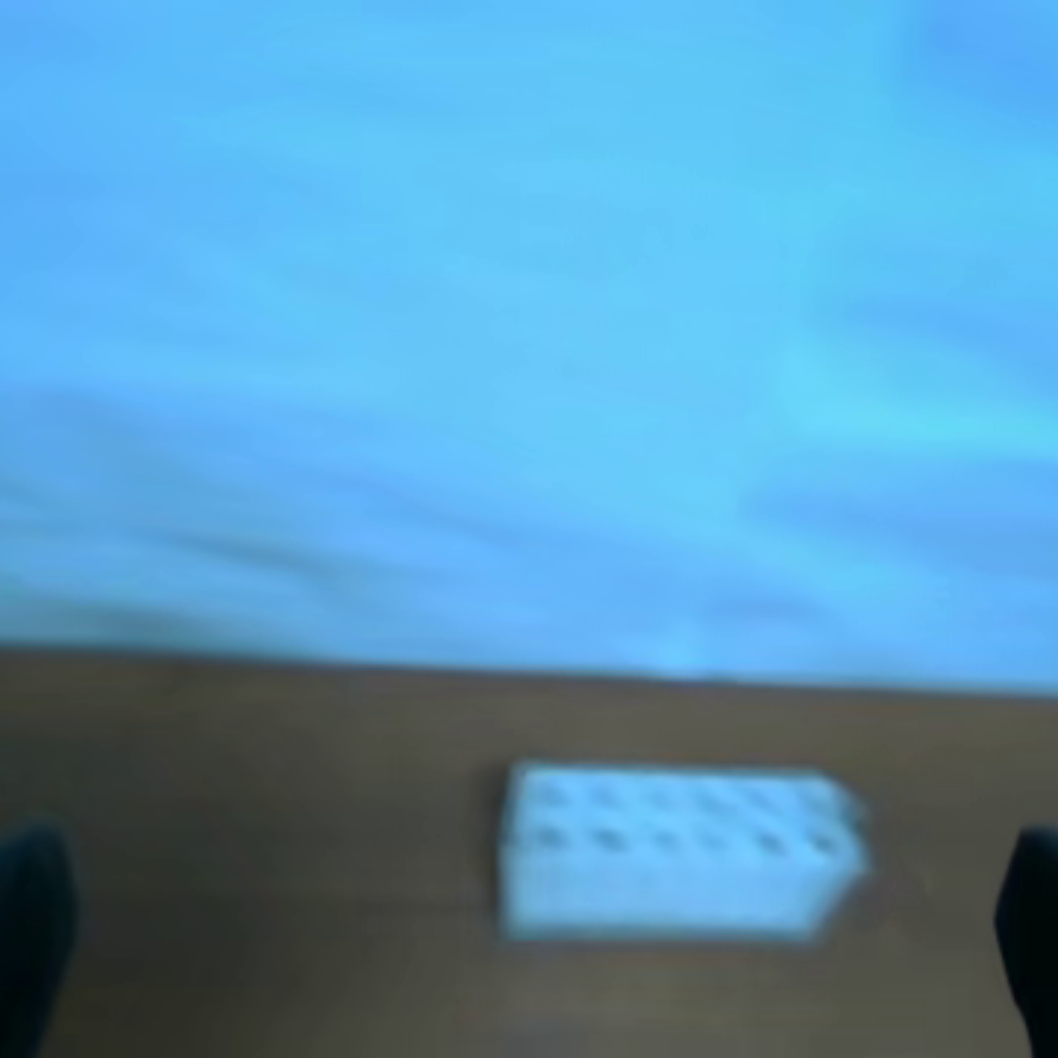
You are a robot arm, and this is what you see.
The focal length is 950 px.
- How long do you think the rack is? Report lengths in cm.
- approx. 19.6 cm
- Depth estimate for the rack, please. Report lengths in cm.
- approx. 49.0 cm
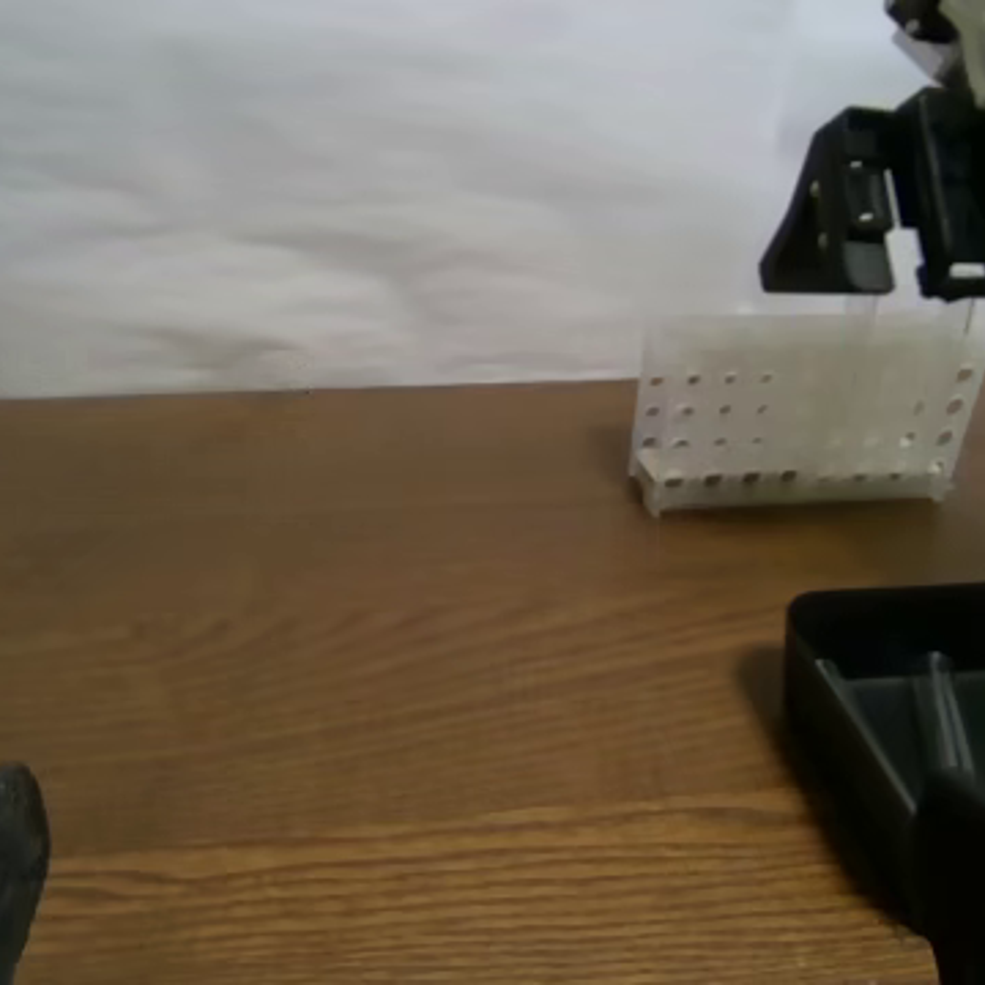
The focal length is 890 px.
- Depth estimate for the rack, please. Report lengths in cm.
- approx. 47.7 cm
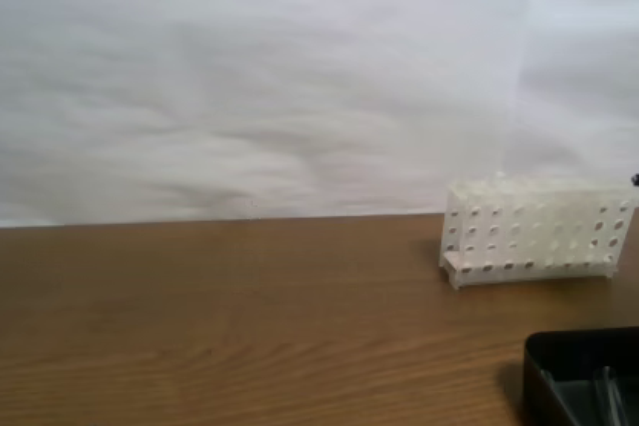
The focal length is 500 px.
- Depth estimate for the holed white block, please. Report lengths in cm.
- approx. 47.7 cm
